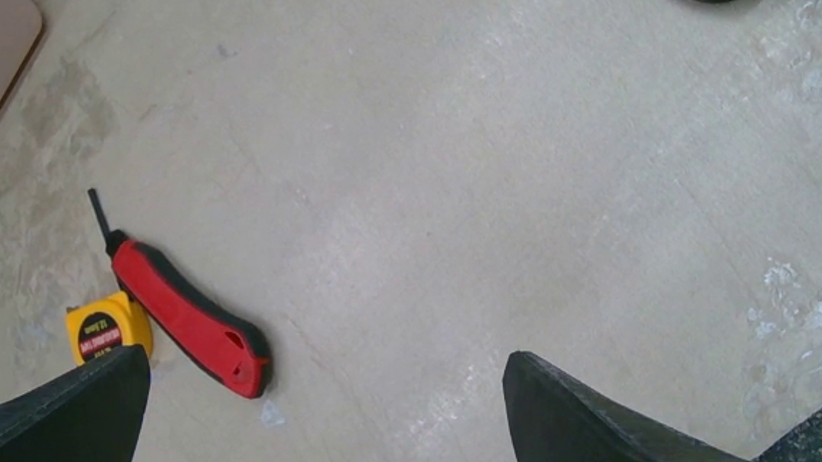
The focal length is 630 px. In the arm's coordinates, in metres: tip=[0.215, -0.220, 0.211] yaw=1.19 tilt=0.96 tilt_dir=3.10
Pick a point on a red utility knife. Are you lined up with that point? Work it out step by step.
Red utility knife: at (223, 341)
Spot straight below the gripper: (501, 321)
Offset right in the picture ≈ -0.162 m
Offset up in the picture ≈ -0.017 m
Picture right, in the arm's axes = (cos(yaw), sin(yaw)) = (cos(1.19), sin(1.19)) = (0.372, 0.928)
Picture up, in the arm's axes = (-sin(yaw), cos(yaw)) = (-0.928, 0.372)
Move = offset right × picture right + offset up × picture up = -0.162 × (0.372, 0.928) + (-0.017) × (-0.928, 0.372) = (-0.044, -0.157) m
Target = tip + move = (0.215, -0.220) + (-0.044, -0.157) = (0.171, -0.377) m
Distance to move = √((-0.044)² + (-0.157)²) = 0.163 m
Lined up (within 0.02 m)? 0.163 ≥ 0.02, so no
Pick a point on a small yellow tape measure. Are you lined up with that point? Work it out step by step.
Small yellow tape measure: at (107, 325)
Spot straight below the gripper: (501, 321)
Offset right in the picture ≈ -0.255 m
Offset up in the picture ≈ -0.009 m
Picture right, in the arm's axes = (cos(yaw), sin(yaw)) = (cos(1.19), sin(1.19)) = (0.372, 0.928)
Picture up, in the arm's axes = (-sin(yaw), cos(yaw)) = (-0.928, 0.372)
Move = offset right × picture right + offset up × picture up = -0.255 × (0.372, 0.928) + (-0.009) × (-0.928, 0.372) = (-0.087, -0.240) m
Target = tip + move = (0.215, -0.220) + (-0.087, -0.240) = (0.128, -0.460) m
Distance to move = √((-0.087)² + (-0.240)²) = 0.255 m
Lined up (within 0.02 m)? 0.255 ≥ 0.02, so no
